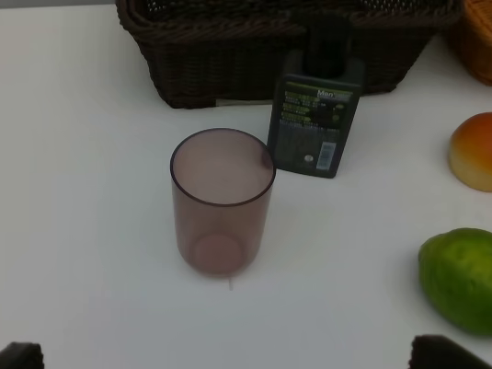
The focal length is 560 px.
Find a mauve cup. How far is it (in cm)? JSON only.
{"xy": [223, 168], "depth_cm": 38.9}
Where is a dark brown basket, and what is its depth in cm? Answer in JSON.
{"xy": [211, 49], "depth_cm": 46.4}
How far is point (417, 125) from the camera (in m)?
0.533
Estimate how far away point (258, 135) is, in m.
0.515
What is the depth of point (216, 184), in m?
0.393
